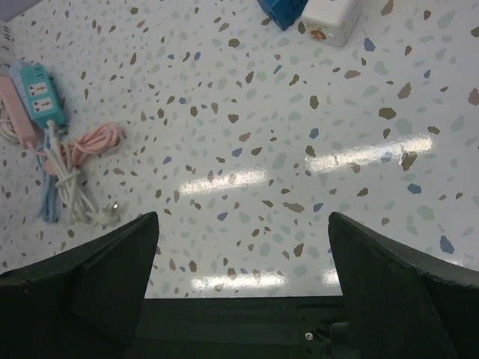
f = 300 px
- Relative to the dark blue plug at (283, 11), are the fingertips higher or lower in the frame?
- lower
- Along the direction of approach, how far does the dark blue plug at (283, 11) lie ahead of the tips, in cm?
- around 36.9 cm
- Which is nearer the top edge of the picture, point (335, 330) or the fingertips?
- the fingertips
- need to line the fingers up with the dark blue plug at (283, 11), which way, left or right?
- right
